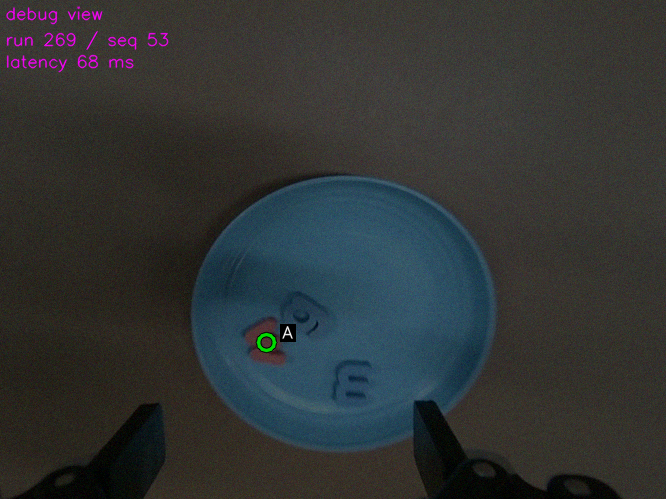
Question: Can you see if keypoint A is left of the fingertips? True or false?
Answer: true

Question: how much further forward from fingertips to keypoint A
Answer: 13.1 centimetres

